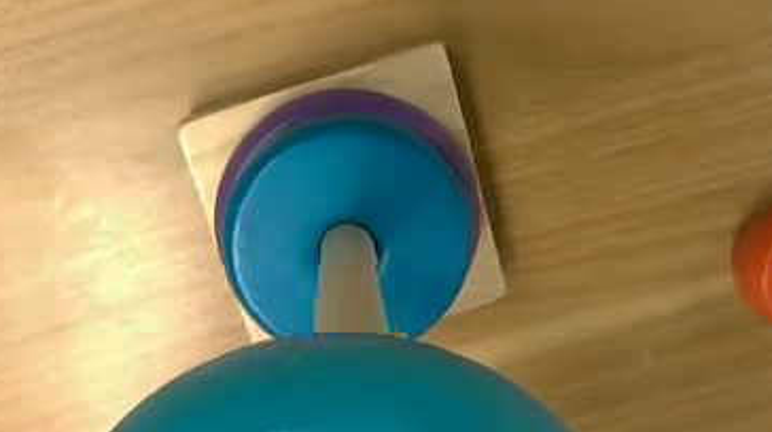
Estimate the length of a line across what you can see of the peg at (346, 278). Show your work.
Physical size ≈ 1.2 cm
Endpoints: (319, 278), (376, 278)
Size in the image = 376 − 319 = 57 px
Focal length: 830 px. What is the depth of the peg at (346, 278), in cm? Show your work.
Depth = focal length × physical size ÷ size in the image = 830 × 1.2 ÷ 57 = 17.5 cm
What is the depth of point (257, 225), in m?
0.224
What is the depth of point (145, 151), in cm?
26.9
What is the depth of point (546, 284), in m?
0.286
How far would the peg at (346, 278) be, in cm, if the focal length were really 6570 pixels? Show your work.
Depth = focal length × physical size ÷ size in the image = 6570 × 1.2 ÷ 57 = 138.3 cm
